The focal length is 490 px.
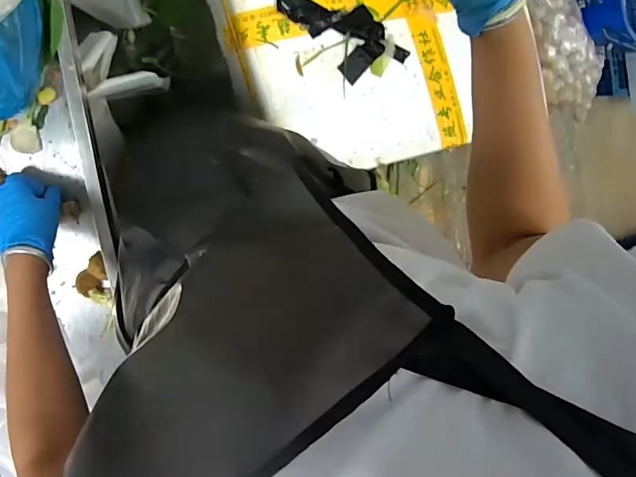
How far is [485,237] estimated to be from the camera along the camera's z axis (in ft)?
1.333

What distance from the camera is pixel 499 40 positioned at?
0.302m

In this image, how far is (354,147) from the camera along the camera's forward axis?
0.813 m

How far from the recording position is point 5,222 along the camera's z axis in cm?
46.0

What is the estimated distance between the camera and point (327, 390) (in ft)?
0.614

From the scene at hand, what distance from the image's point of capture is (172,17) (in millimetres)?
1097

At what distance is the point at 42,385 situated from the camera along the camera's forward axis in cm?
37.2

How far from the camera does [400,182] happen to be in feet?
5.294

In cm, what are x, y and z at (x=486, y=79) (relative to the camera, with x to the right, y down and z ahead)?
(13.0, -11.6, 33.1)

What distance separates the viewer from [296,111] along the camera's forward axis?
0.763 meters

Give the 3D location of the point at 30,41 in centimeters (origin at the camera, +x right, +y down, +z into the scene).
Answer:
(-30.8, -23.3, 44.3)

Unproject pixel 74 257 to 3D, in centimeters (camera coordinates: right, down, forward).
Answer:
(-31.5, 2.2, 57.4)
